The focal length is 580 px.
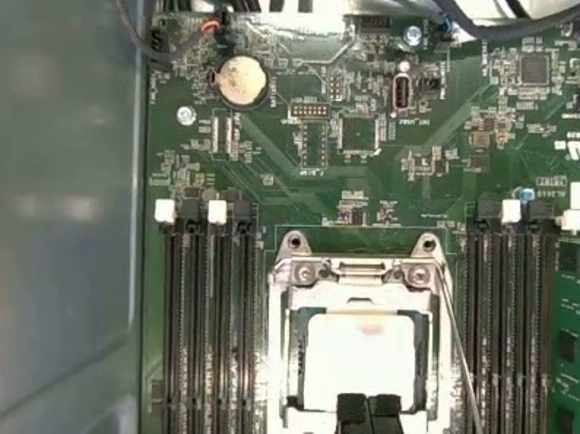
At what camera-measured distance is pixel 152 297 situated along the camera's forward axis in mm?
246

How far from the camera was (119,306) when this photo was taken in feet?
0.75

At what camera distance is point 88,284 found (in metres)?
0.20

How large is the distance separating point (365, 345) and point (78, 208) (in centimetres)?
12.0

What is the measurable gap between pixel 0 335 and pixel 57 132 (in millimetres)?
58

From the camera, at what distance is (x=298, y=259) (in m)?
0.24

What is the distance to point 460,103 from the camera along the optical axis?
237 millimetres

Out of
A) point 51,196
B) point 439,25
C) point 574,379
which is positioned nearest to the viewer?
point 51,196

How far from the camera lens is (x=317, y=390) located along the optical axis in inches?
9.25

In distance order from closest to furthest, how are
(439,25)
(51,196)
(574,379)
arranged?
1. (51,196)
2. (574,379)
3. (439,25)

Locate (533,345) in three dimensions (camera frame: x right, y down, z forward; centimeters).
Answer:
(10.0, 5.3, 23.3)

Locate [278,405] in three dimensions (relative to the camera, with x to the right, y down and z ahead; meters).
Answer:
(-0.004, 0.077, 0.241)

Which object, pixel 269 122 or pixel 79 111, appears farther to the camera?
pixel 269 122

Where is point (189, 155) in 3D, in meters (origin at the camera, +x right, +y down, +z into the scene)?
(-0.042, -0.026, 0.245)

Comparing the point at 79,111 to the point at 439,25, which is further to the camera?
the point at 439,25

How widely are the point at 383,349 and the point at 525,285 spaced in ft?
0.21

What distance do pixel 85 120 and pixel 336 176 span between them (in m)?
0.10

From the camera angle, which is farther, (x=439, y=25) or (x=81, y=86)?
(x=439, y=25)

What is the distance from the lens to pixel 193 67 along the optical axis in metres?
0.24

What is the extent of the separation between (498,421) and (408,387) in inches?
1.66

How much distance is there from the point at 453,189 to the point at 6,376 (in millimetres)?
171

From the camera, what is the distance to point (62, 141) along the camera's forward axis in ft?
0.57

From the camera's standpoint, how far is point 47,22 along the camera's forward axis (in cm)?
15.8
